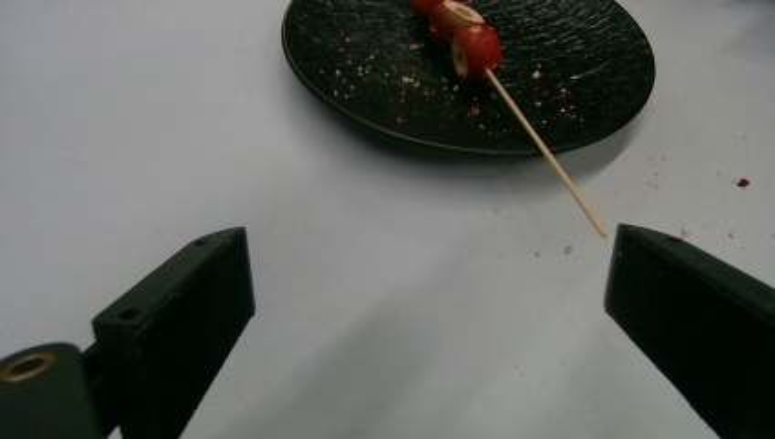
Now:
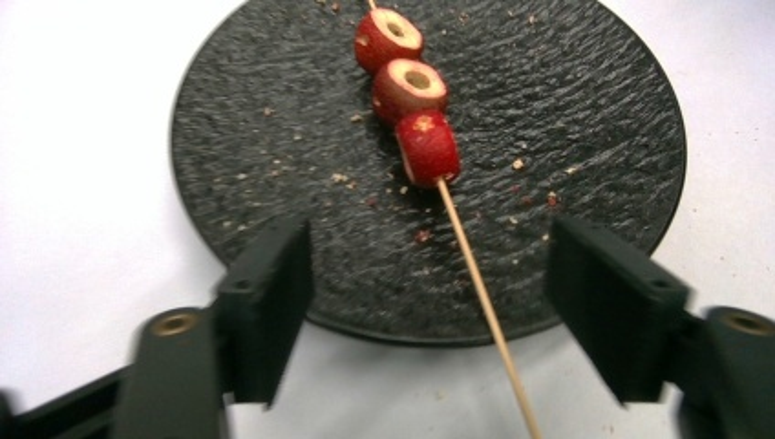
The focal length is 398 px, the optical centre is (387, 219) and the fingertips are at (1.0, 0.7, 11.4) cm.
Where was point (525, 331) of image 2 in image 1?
[562, 149]
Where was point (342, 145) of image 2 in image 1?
[406, 63]
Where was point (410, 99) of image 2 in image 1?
[461, 21]
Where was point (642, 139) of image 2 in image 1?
[623, 57]
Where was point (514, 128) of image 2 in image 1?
[530, 57]
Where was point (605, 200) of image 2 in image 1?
[602, 90]
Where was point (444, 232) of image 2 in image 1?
[489, 109]
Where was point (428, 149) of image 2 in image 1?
[480, 43]
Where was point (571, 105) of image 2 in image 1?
[569, 43]
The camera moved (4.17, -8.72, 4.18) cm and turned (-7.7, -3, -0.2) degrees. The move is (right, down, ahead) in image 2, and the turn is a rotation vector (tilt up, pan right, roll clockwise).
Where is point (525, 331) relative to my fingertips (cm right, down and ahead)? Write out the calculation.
Match in image 1: (562, 149)
Lens distortion: small
With the camera's turn undone = (562, 149) rotated by (7.7, 3, 0.2) degrees = (594, 90)
Disparity in y = 90 − 331 = -241 px
Pixels from centre = 90 − 219 = -129 px
Depth = (focal length × move down − pixels from centre × move ahead) ÷ disparity = (398 × (-8.72) − (-129) × 4.18) ÷ (-241) = (-3470.56 − (-539.22)) ÷ (-241) = -2931.34 ÷ (-241) = 12.2 cm
Right of the camera = (x − centre x) × depth ÷ focal length = (525 − 387) × 12.2 ÷ 398 = 4.2 cm
Down from the camera = (y − centre y) × depth ÷ focal length = (331 − 219) × 12.2 ÷ 398 = 3.4 cm
From the fingertips = (right, down, depth) − fingertips = (4.2, 3.4, 12.2) − (1.0, 0.7, 11.4) = (3.2, 2.7, 0.8) cm
Would the fingertips close on that exact spot? no
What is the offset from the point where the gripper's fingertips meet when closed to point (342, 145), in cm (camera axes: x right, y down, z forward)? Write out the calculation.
Match in image 1: (406, 63)
Lens distortion: small
With the camera's turn undone = (406, 63) rotated by (7.7, 3, 0.2) degrees = (430, -3)
Disparity in y = -3 − 145 = -148 px
Pixels from centre = -3 − 219 = -222 px
Depth = (focal length × move down − pixels from centre × move ahead) ÷ disparity = (398 × (-8.72) − (-222) × 4.18) ÷ (-148) = (-3470.56 − (-927.96)) ÷ (-148) = -2542.6 ÷ (-148) = 17.2 cm
Right of the camera = (x − centre x) × depth ÷ focal length = (342 − 387) × 17.2 ÷ 398 = -1.9 cm
Down from the camera = (y − centre y) × depth ÷ focal length = (145 − 219) × 17.2 ÷ 398 = -3.2 cm
From the fingertips = (right, down, depth) − fingertips = (-1.9, -3.2, 17.2) − (1.0, 0.7, 11.4) = (-2.9, -3.9, 5.8) cm
Would the fingertips close on that exact spot? no
